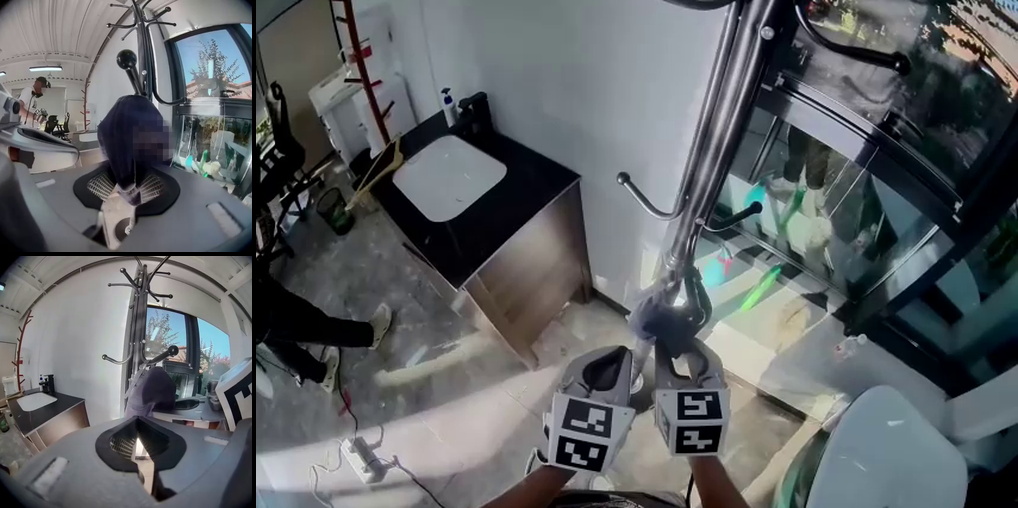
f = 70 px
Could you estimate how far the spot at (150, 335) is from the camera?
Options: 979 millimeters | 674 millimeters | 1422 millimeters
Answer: 674 millimeters
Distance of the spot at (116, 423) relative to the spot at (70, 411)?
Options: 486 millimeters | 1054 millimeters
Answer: 486 millimeters
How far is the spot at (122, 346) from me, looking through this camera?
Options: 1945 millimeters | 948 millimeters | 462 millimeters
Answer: 462 millimeters
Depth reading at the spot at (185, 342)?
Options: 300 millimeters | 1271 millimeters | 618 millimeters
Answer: 618 millimeters
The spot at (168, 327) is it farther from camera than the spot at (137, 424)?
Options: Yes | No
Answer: Yes
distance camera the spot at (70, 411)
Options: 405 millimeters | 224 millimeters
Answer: 405 millimeters
